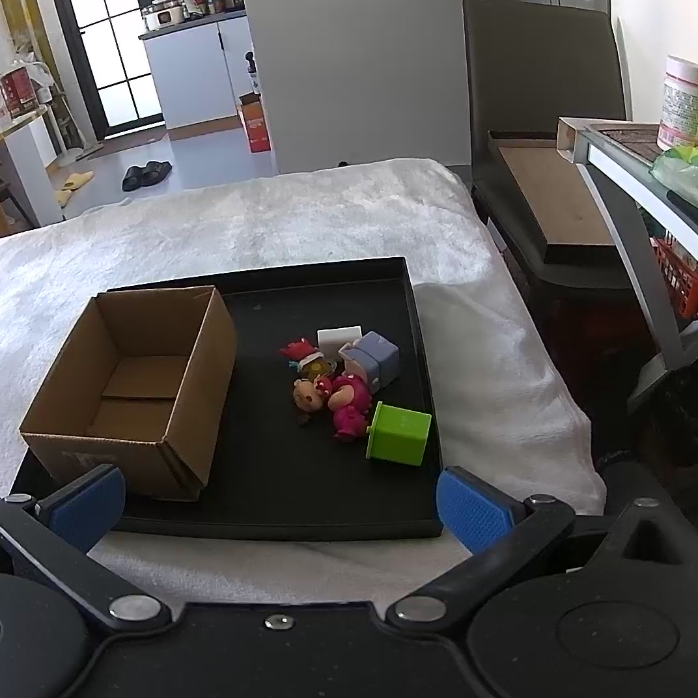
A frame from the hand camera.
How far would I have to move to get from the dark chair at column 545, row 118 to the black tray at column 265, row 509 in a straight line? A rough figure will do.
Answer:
Approx. 872 mm
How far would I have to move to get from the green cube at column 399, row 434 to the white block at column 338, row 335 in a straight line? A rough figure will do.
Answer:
Approx. 133 mm
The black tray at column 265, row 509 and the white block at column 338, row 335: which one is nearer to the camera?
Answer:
The black tray
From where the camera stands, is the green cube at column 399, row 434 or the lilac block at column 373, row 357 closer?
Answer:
The green cube
